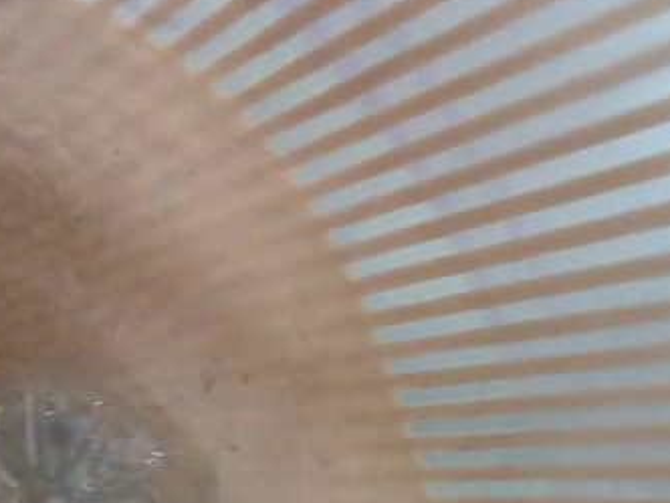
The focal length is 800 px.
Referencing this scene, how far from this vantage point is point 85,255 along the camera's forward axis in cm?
14.5

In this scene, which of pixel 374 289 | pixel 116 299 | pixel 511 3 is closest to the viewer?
pixel 511 3

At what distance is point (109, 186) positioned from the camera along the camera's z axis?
13.1cm

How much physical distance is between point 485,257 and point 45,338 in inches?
4.08

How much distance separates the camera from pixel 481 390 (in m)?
0.12

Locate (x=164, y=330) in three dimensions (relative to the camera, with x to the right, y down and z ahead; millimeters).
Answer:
(-32, 15, 147)

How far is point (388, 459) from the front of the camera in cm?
13.0

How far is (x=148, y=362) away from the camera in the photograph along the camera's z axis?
154mm

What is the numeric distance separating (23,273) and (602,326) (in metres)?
0.11

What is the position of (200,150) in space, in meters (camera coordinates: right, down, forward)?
(-0.020, -0.015, 0.120)

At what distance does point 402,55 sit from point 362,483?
73 millimetres

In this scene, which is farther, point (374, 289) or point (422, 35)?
point (374, 289)

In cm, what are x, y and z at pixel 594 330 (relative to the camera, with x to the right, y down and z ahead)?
(3.3, 1.0, 10.3)

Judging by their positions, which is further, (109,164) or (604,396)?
(109,164)

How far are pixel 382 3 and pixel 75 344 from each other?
0.10 metres

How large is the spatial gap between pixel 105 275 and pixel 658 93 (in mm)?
99

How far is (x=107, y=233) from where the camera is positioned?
0.14 meters

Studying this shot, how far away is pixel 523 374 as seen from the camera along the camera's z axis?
0.11m

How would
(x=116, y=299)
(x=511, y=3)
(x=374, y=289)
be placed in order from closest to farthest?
1. (x=511, y=3)
2. (x=374, y=289)
3. (x=116, y=299)

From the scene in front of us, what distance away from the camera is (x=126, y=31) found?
10.7 centimetres

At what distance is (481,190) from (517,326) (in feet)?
0.06

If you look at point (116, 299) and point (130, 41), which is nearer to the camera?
point (130, 41)

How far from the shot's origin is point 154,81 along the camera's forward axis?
114 millimetres
